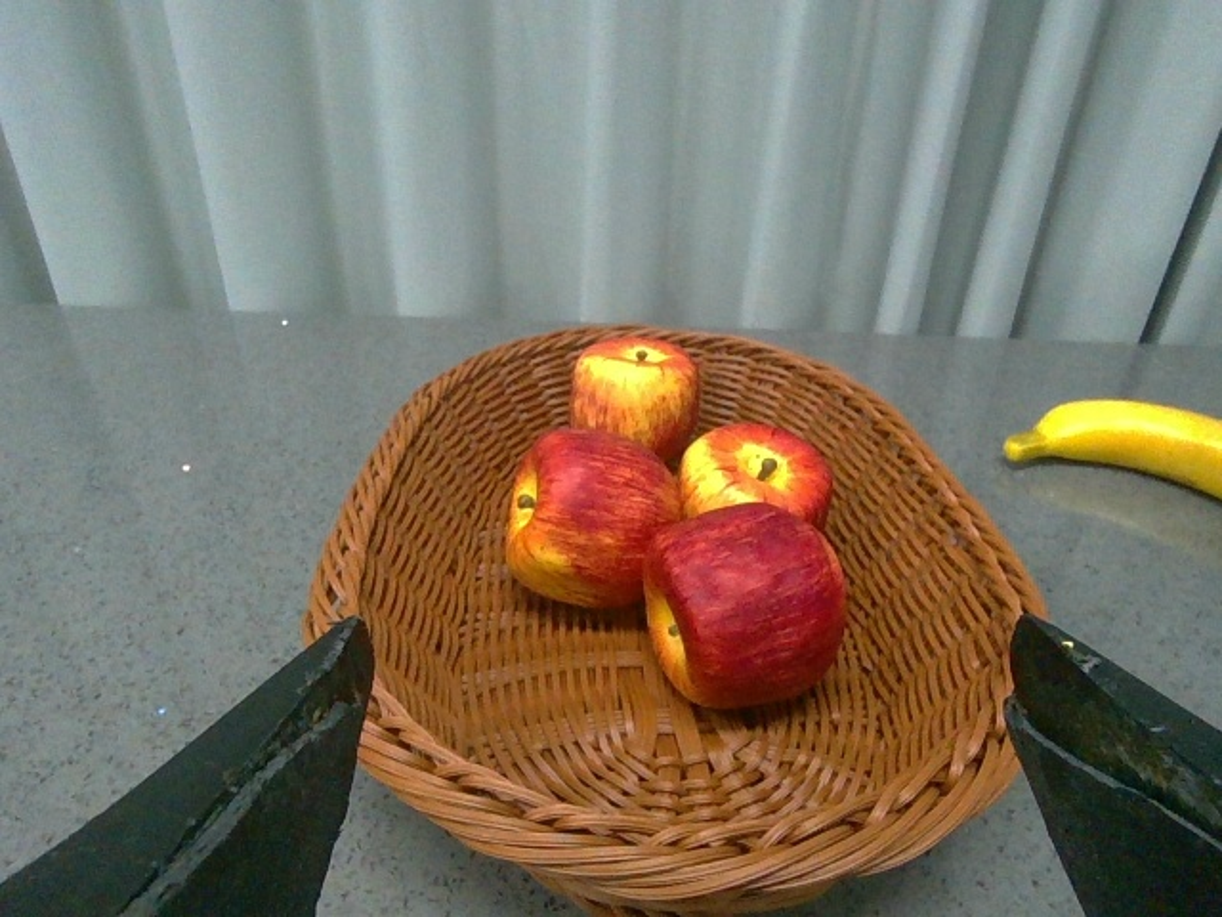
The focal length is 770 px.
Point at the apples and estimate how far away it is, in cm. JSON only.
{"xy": [747, 602], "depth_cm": 23.5}
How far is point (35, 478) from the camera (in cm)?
41.9
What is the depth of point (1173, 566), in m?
0.379
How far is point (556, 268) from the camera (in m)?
0.670
